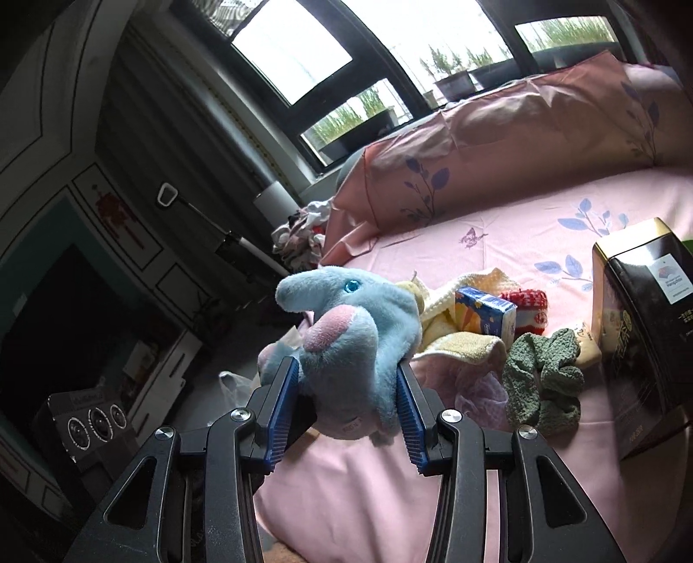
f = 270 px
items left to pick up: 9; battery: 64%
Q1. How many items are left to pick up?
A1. 9 items

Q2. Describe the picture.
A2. A black gripper holds a light blue plush elephant above a pink floral sheet with cloths and other small items on it, in a room with a window.

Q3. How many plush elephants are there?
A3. There is one plush elephant.

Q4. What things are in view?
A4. A plush toy, a gripper, a scrunchie, some cloths, a small packet, a dark box, a pink sheet, potted plants and a window are in view.

Q5. Compare the point at (195, 175) with the yellow towel at (459, 342): which one is closer to the camera?
A5. the yellow towel at (459, 342)

Q6. How far off is the small blue carton at (485, 316) from the elephant at (359, 329) (inches)?
A6. 7.5 inches

